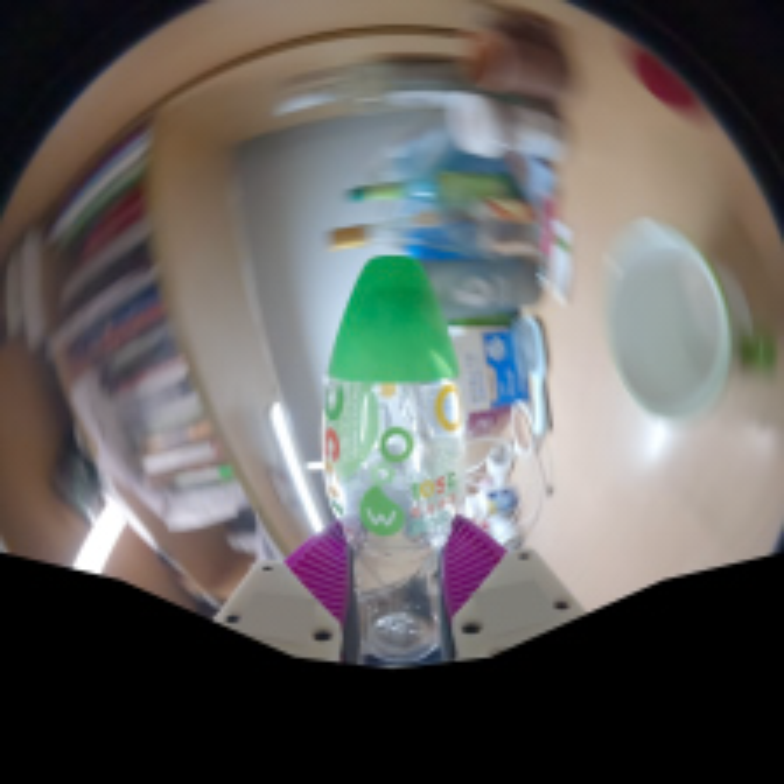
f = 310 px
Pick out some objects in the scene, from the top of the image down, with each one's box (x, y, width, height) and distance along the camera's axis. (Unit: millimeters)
green object: [346, 172, 172, 34]; 334 mm
book: [140, 420, 74, 35]; 376 mm
book: [140, 441, 80, 35]; 378 mm

